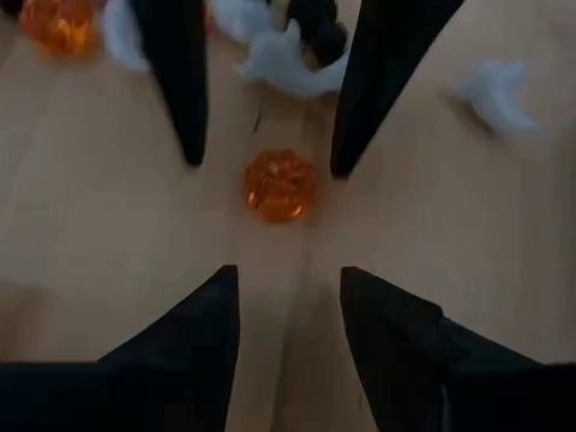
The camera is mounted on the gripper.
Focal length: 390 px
**Question:** Which direction in the picture, left or right, would the white ghost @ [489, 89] travel if it were pushed directly away from the gripper?
**Answer:** right

**Question:** Does the white ghost come before or after the image centre in a left-to-right scan?
**Answer:** after

